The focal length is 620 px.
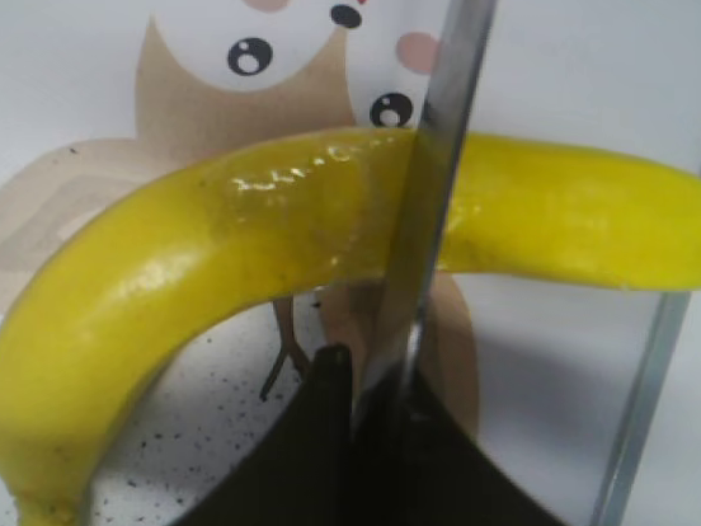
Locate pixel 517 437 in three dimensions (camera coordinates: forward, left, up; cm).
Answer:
(15.9, -4.2, -4.3)

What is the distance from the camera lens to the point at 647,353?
16.4 cm

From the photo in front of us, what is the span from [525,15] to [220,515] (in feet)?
0.437

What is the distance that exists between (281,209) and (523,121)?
0.074m

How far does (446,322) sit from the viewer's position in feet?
0.503

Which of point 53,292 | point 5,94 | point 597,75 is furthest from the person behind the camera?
point 597,75

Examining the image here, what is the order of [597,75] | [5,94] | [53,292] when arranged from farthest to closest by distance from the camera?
[597,75]
[5,94]
[53,292]

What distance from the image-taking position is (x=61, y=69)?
0.136m

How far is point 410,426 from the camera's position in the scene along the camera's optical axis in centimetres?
9.0

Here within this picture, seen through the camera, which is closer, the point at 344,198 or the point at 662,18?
the point at 344,198

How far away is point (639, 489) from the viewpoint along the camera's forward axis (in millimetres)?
171

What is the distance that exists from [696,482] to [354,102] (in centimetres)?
13.7

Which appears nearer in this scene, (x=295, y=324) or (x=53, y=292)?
(x=53, y=292)

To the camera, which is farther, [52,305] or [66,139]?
[66,139]

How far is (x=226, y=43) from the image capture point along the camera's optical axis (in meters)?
0.141

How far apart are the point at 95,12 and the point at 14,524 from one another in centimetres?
11.4

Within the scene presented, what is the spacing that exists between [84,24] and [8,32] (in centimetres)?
1.6

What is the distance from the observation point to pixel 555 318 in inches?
6.22

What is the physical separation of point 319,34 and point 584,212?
0.236ft

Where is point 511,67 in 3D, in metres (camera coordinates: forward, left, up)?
(0.152, -0.040, 0.048)

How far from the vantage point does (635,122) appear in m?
0.159

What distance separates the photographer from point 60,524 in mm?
131

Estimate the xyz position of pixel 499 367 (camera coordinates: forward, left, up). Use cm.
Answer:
(15.7, -3.7, -2.6)
